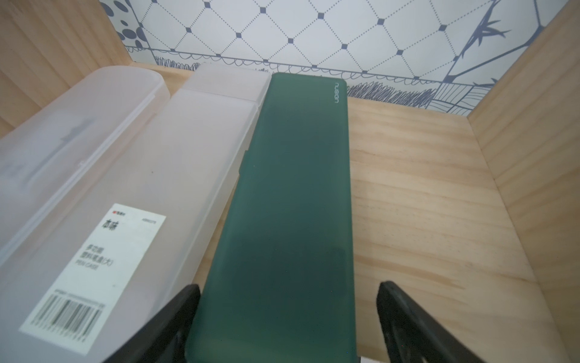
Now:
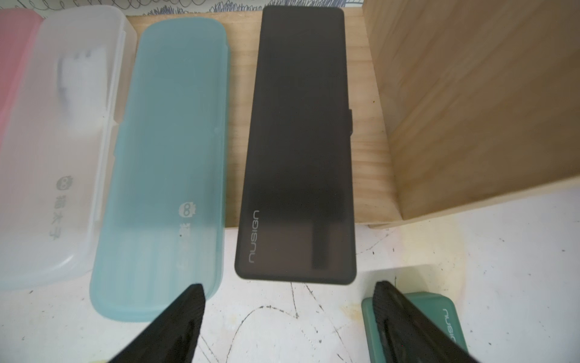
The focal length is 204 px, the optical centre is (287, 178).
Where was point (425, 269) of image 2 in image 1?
out of view
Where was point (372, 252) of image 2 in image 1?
out of view
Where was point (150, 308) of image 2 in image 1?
out of view
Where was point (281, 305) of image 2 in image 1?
out of view
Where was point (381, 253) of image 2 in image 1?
out of view
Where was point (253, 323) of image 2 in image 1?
out of view
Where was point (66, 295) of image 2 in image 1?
hidden
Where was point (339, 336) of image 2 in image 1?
out of view
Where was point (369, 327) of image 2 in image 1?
out of view
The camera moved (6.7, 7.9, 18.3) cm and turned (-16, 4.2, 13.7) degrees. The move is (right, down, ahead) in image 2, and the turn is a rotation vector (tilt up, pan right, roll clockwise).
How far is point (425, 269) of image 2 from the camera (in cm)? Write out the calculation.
In image 1: out of view, so can't triangulate
Estimated depth: about 19.4 cm
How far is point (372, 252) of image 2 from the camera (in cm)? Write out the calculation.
In image 1: out of view, so can't triangulate
Estimated depth: about 19.9 cm
